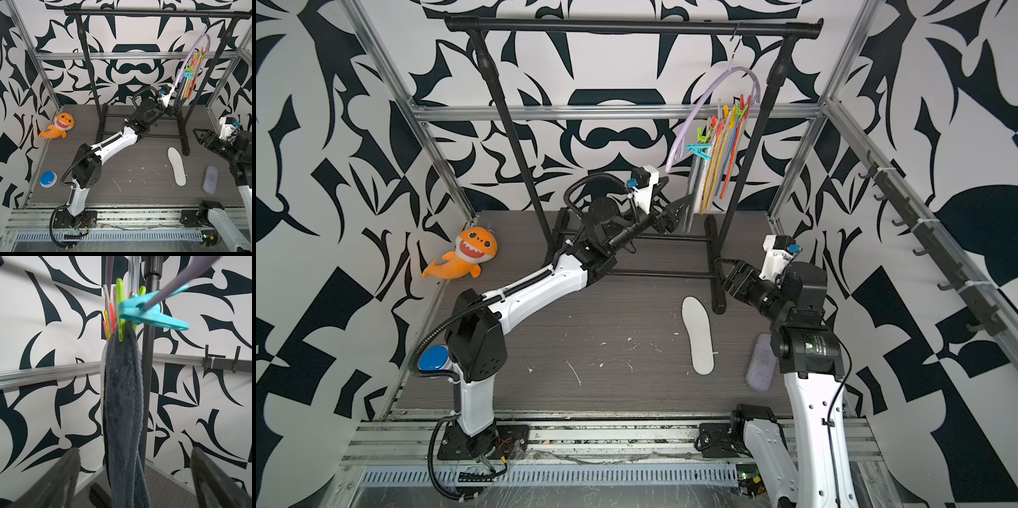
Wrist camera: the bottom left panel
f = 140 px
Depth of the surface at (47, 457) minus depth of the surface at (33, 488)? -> About 0.381 m.
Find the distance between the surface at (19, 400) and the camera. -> About 0.365 m.
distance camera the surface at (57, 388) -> About 0.433 m.
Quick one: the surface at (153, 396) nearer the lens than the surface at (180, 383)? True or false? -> False.
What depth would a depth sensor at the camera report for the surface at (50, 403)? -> About 0.425 m.
